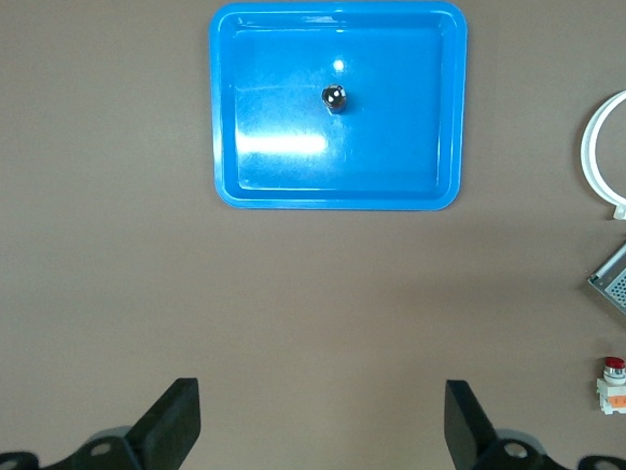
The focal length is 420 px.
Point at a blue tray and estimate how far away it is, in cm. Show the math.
Location: (291, 149)
Opposite edges: (212, 105), (462, 105)
Span in pixels = 462 - 212 = 250 px
Actual span ≈ 33.3 cm
Depth = focal length * actual span / span in pixels = 420 * 33.3 / 250 = 55.9 cm
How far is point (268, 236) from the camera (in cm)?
60.6
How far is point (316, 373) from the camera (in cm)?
63.8
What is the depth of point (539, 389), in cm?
63.1
